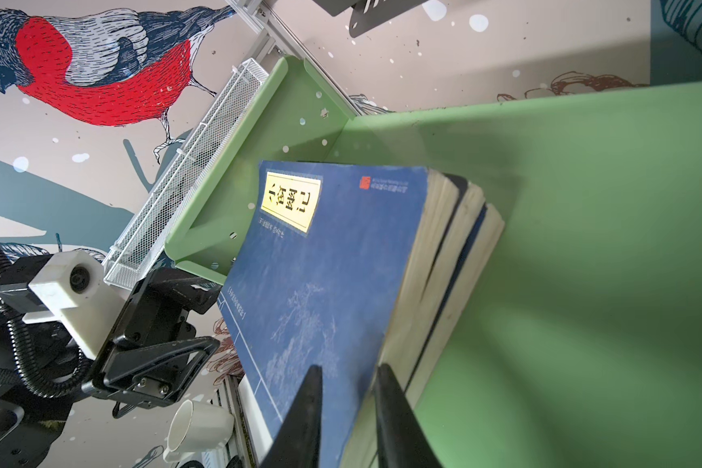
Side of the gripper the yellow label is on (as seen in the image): left
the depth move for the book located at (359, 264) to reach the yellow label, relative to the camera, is farther
